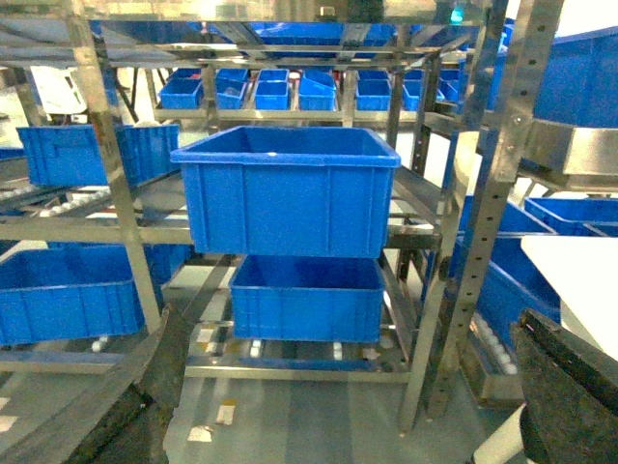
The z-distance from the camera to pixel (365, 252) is 65.5 centimeters.
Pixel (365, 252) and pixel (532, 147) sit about 37.1 centimeters from each other.
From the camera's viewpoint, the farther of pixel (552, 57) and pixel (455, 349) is pixel (455, 349).
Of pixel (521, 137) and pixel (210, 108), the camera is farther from pixel (210, 108).
